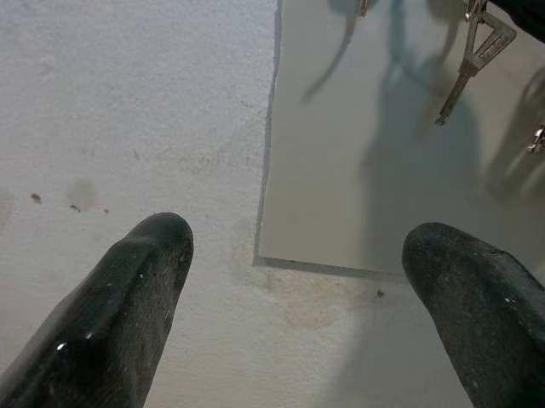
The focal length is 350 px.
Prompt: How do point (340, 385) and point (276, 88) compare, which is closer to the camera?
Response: Point (276, 88).

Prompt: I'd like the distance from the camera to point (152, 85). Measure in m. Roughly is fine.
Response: 0.24 meters.

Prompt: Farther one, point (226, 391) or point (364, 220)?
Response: Point (226, 391).

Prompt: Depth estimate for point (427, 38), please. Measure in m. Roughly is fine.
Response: 0.21 meters.

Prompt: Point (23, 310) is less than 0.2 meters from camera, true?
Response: No.

